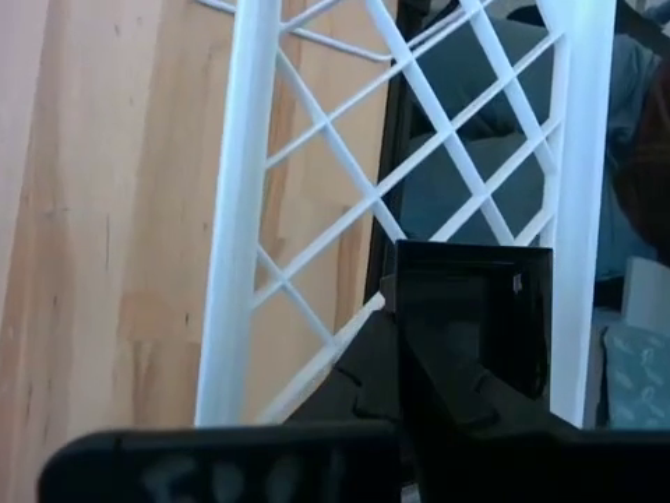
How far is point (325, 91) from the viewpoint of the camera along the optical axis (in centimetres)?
27.8

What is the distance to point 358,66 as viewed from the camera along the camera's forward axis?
28.7 cm

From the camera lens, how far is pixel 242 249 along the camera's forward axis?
4.16 inches

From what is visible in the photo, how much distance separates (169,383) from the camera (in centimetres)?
24.0

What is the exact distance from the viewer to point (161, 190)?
0.237 metres

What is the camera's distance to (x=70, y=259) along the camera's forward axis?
0.219 meters

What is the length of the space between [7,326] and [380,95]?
23.8 centimetres

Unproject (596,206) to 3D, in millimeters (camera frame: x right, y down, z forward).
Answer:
(96, -17, 159)

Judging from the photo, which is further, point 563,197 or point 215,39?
point 215,39

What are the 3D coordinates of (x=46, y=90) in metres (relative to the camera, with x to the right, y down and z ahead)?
(-0.132, -0.074, 0.214)

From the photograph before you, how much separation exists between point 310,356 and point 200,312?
0.072m

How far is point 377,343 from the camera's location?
0.088 meters

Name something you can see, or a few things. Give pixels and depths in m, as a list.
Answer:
- square plate (469, 315): 0.115 m

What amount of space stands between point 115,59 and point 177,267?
106mm

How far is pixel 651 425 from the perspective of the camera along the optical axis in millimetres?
1609

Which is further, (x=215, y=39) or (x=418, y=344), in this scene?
(x=215, y=39)

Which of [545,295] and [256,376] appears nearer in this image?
[545,295]

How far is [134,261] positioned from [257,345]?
80 mm
